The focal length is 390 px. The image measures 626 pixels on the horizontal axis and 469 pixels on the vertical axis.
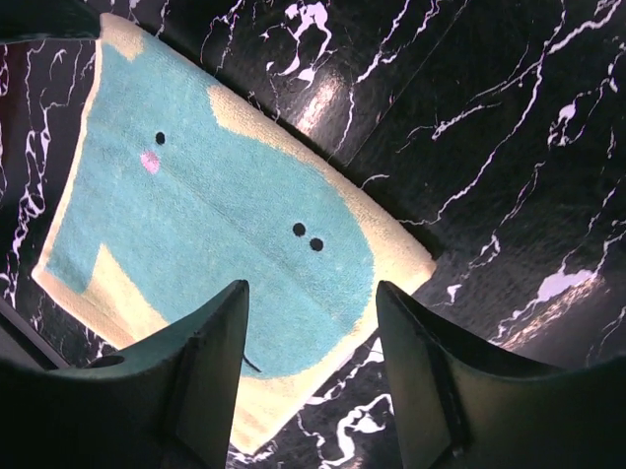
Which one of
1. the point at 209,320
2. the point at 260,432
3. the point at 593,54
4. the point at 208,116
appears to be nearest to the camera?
the point at 209,320

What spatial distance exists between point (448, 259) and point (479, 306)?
0.032m

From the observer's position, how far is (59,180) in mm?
316

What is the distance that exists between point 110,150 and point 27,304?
223 millimetres

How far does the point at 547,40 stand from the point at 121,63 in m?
0.240

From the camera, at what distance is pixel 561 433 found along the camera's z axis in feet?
0.142

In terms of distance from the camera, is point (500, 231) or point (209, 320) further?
point (500, 231)

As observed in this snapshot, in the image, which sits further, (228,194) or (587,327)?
(228,194)

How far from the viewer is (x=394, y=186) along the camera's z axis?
21.4cm

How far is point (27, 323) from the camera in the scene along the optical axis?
1.294 feet

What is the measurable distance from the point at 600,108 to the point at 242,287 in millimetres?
174

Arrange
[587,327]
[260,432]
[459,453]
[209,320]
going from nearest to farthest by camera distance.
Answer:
[459,453], [209,320], [587,327], [260,432]

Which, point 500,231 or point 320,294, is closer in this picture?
point 500,231

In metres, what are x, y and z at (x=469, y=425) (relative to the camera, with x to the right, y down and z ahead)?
(0.025, 0.030, 0.060)

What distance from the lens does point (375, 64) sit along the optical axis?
201mm

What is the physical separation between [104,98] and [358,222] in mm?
193

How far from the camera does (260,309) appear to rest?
0.862ft

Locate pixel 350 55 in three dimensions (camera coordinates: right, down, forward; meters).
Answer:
(0.020, -0.095, 0.204)

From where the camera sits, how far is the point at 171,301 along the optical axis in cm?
29.4

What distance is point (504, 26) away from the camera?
0.575 ft

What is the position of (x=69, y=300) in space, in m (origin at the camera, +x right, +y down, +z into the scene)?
(-0.204, 0.055, 0.322)

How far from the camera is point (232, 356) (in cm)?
11.7

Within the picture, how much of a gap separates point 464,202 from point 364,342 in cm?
10.9
